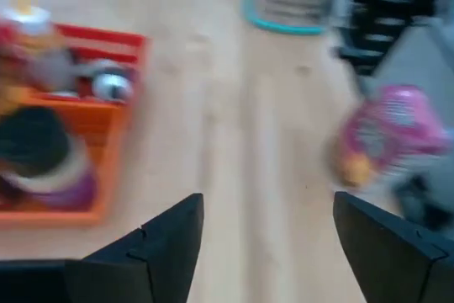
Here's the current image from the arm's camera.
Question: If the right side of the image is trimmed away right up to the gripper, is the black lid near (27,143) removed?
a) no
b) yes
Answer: a

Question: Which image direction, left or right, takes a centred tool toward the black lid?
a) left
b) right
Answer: a

